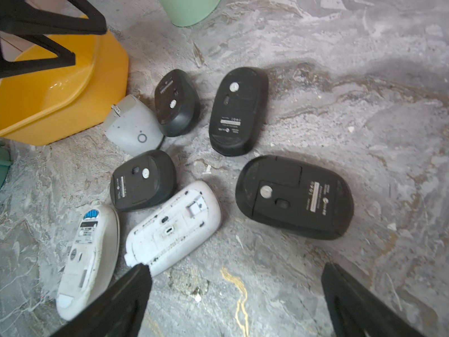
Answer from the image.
Prompt: Were the white mouse at [88, 270] exchanged with an item placed at the very middle of the picture, in which direction, right or left, would the item be carried?
a. right b. left
Response: b. left

Prompt: On the horizontal interval spanning the centers of the white mouse at [88, 270] and the oval black mouse at [238, 113], which end, left or right, is the white mouse at [88, 270] at?
a. right b. left
Response: b. left

